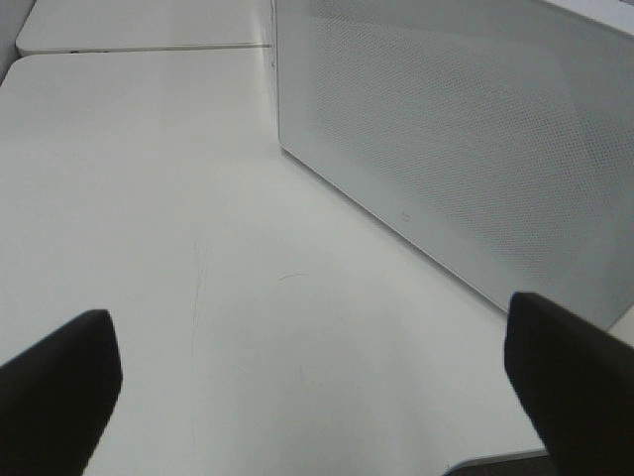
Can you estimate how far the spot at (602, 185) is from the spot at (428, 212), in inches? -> 6.0
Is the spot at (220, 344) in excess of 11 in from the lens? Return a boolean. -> True
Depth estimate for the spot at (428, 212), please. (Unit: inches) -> 16.8
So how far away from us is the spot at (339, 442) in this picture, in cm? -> 35.5
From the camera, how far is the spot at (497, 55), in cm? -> 30.3
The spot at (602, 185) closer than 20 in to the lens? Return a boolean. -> True
